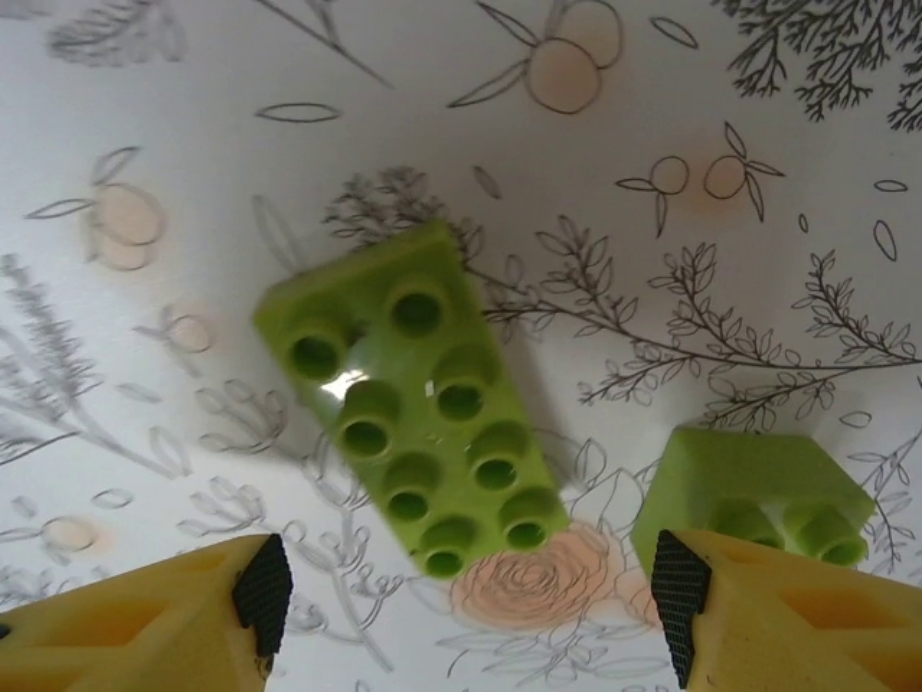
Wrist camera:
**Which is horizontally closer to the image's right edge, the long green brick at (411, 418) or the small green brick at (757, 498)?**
The small green brick

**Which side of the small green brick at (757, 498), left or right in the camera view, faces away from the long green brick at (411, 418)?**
Right

